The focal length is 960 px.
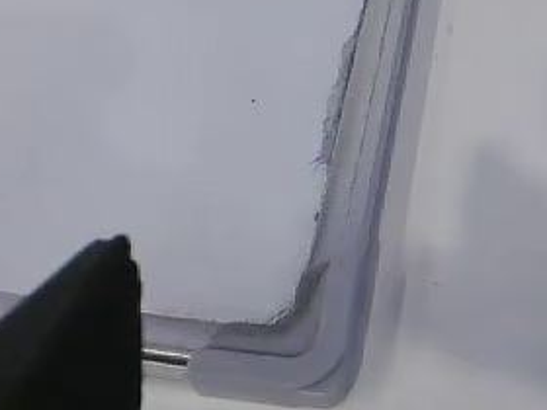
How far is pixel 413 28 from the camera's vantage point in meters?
0.355

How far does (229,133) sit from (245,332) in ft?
0.260

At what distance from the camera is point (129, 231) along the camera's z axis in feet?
1.059

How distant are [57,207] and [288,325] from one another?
9.2cm

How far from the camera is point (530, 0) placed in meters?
0.353

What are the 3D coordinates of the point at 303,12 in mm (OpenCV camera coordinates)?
(11, -74, 366)

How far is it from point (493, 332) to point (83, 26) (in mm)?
193

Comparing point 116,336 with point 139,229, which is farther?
point 139,229

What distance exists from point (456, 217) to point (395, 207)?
0.79 inches

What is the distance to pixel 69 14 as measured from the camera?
1.231 feet

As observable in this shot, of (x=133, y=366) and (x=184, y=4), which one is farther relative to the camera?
(x=184, y=4)

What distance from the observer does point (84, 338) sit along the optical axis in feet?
0.344

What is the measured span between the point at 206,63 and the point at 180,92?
0.016 metres

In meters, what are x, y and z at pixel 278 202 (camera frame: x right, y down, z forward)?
(0.002, -0.001, 0.322)

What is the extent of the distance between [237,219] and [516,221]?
0.300 ft

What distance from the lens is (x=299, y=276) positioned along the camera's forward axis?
0.306m

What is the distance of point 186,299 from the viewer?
1.010 feet

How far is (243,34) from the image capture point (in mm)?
363

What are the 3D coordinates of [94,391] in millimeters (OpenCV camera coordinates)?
(-19, 20, 109)

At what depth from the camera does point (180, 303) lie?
0.307m

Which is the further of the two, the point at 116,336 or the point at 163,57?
the point at 163,57
